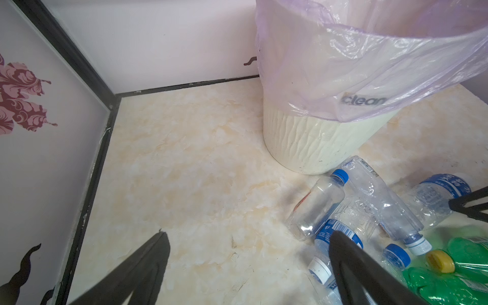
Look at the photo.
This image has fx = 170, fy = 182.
Could the gripper sweep through the whole right half of the photo and hit the part of the bag at 353,58? -> yes
If the camera had to dodge the green bottle at 443,289, which way should it dodge, left or right? -> left
